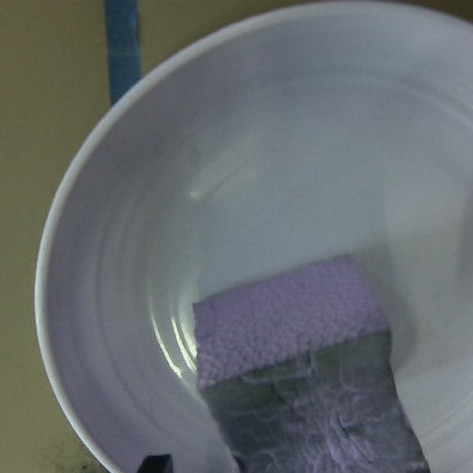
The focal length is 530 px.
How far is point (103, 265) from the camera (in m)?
0.18
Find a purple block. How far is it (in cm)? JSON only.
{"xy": [310, 394], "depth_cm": 14.7}
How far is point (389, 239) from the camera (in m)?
0.20
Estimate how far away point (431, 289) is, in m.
0.21
